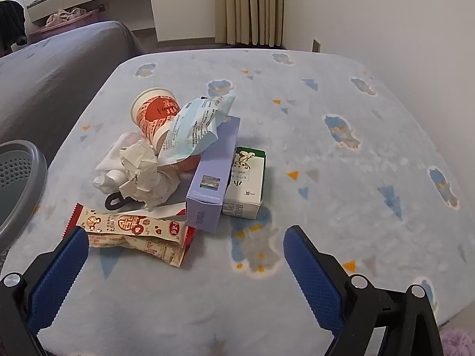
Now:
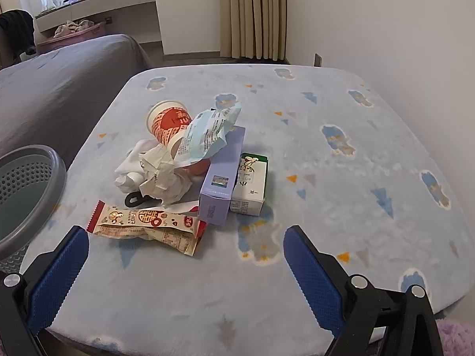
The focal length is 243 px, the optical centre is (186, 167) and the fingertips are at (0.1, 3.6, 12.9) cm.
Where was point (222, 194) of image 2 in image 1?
[212, 198]
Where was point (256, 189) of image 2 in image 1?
[252, 189]
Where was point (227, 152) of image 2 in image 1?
[219, 146]
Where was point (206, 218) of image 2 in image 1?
[194, 224]
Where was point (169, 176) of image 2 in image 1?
[152, 176]
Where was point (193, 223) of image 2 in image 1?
[179, 230]
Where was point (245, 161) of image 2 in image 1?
[239, 156]
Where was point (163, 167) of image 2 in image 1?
[144, 166]
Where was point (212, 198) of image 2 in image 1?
[201, 203]
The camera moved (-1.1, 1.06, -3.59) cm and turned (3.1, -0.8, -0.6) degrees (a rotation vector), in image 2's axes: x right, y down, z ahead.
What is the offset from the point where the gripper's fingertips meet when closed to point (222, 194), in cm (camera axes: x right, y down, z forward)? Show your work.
In image 1: (212, 198)
Lens distortion: small
With the camera's turn undone = (212, 198) rotated by (-3.1, 0.8, 0.6) degrees = (215, 212)
Parallax in y = 212 − 194 = 18 px
Pixels from centre = 212 − 167 = 45 px
Depth = (focal length × move down − pixels from centre × move ahead) ÷ parallax = (243 × 1.06 − 45 × (-3.59)) ÷ 18 = (257.58 − (-161.55)) ÷ 18 = 419.13 ÷ 18 = 23.3 cm
Right of the camera = (x − centre x) × depth ÷ focal length = (222 − 186) × 23.3 ÷ 243 = 3.5 cm
Down from the camera = (y − centre y) × depth ÷ focal length = (194 − 167) × 23.3 ÷ 243 = 2.6 cm
From the fingertips = (right, down, depth) − fingertips = (3.5, 2.6, 23.3) − (0.1, 3.6, 12.9) = (3.4, -1.0, 10.4) cm
Is that point where the fingertips would close? no
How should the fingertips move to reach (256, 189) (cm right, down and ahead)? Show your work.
In image 1: (252, 189)
Lens distortion: small
With the camera's turn undone = (252, 189) rotated by (-3.1, 0.8, 0.6) degrees = (256, 203)
Parallax in y = 203 − 189 = 14 px
Pixels from centre = 203 − 167 = 36 px
Depth = (focal length × move down − pixels from centre × move ahead) ÷ parallax = (243 × 1.06 − 36 × (-3.59)) ÷ 14 = (257.58 − (-129.24)) ÷ 14 = 386.82 ÷ 14 = 27.6 cm
Right of the camera = (x − centre x) × depth ÷ focal length = (256 − 186) × 27.6 ÷ 243 = 8.0 cm
Down from the camera = (y − centre y) × depth ÷ focal length = (189 − 167) × 27.6 ÷ 243 = 2.5 cm
From the fingertips = (right, down, depth) − fingertips = (8.0, 2.5, 27.6) − (0.1, 3.6, 12.9) = (7.9, -1.1, 14.7) cm
Is that point where the fingertips would close? no
